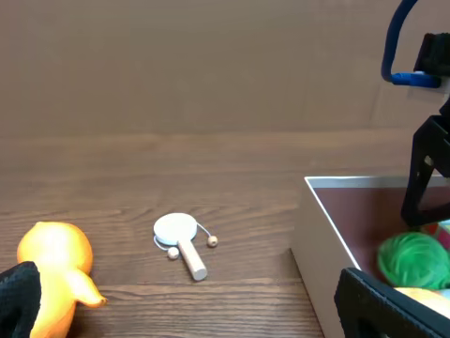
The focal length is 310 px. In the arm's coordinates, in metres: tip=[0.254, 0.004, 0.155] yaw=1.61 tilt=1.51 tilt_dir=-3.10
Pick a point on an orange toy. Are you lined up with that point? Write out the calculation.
Orange toy: at (54, 245)
Spot straight below the gripper: below the image
Gap right in the image ~ -0.120 m
Gap up in the image ~ 0.129 m
Image right, in the arm's axes = (cos(yaw), sin(yaw)) = (cos(1.61), sin(1.61)) = (-0.039, 0.999)
Image up, in the arm's axes = (-sin(yaw), cos(yaw)) = (-0.999, -0.039)
Move = gap right * image right + gap up * image up = -0.120 * (-0.039, 0.999) + 0.129 * (-0.999, -0.039) = (-0.124, -0.125) m
New position = tip + move = (0.254, 0.004) + (-0.124, -0.125) = (0.130, -0.121) m
Length of the move = sqrt((-0.124)**2 + (-0.125)**2) = 0.176 m
Lined up (within 0.02 m)? 0.176 >= 0.02, so no
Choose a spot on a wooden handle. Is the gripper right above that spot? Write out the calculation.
Wooden handle: at (196, 267)
Spot straight below the gripper: below the image
Gap right in the image ~ 0.003 m
Gap up in the image ~ 0.144 m
Image right, in the arm's axes = (cos(yaw), sin(yaw)) = (cos(1.61), sin(1.61)) = (-0.039, 0.999)
Image up, in the arm's axes = (-sin(yaw), cos(yaw)) = (-0.999, -0.039)
Move = gap right * image right + gap up * image up = 0.003 * (-0.039, 0.999) + 0.144 * (-0.999, -0.039) = (-0.144, -0.003) m
New position = tip + move = (0.254, 0.004) + (-0.144, -0.003) = (0.110, 0.001) m
Length of the move = sqrt((-0.144)**2 + (-0.003)**2) = 0.144 m
Lined up (within 0.02 m)? 0.144 >= 0.02, so no
